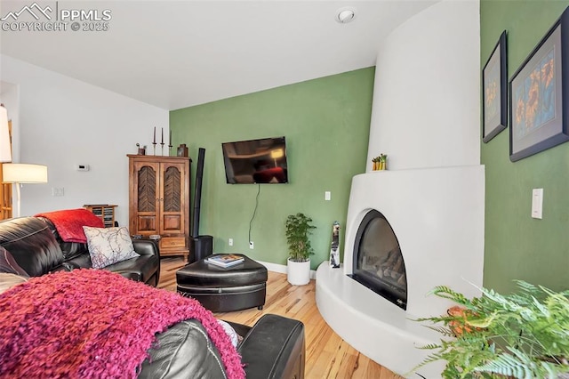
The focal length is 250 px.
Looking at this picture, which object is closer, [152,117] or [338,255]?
[338,255]

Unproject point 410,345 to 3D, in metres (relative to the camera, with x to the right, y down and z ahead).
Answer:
(0.77, 0.96, 1.53)

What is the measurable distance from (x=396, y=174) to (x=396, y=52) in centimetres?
115

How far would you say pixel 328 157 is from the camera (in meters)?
3.16

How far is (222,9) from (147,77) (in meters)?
1.81

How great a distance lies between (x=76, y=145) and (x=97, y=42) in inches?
65.1

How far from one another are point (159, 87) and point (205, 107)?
2.46 ft

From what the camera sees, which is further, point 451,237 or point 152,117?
point 152,117

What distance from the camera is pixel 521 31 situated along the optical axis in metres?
1.15

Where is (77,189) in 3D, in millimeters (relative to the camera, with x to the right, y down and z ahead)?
(-2912, 6, 3514)

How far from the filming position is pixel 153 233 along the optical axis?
3793mm

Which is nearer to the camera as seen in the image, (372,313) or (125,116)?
(372,313)

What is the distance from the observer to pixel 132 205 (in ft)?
12.1

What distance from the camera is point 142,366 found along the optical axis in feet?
1.46

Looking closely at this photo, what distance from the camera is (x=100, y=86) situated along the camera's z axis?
3.63m

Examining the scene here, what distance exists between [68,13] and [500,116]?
3367 millimetres

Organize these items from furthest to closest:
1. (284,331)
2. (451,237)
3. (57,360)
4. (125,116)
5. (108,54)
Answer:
(125,116) → (108,54) → (451,237) → (284,331) → (57,360)

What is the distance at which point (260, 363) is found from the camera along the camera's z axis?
836 mm

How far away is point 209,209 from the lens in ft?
13.5

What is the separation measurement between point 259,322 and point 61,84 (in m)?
4.10

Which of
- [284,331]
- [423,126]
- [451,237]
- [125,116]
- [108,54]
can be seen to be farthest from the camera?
[125,116]

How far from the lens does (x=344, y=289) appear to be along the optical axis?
221cm

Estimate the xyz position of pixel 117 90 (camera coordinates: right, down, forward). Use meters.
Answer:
(-2.49, -1.48, 3.73)
